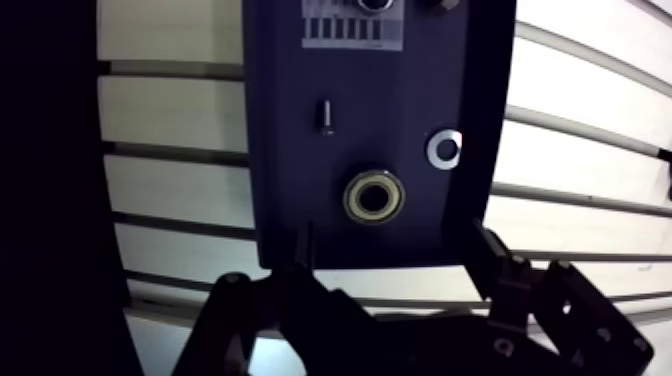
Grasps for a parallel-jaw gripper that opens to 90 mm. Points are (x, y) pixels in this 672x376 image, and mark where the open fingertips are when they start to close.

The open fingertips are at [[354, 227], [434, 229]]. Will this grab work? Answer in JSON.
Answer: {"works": false, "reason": "slips"}

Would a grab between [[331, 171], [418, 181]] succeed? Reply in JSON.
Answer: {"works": true}

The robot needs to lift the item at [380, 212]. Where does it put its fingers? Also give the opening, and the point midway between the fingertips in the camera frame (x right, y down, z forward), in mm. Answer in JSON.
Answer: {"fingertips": [[325, 205], [418, 178]], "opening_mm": 55, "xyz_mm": [28, 0, 214]}

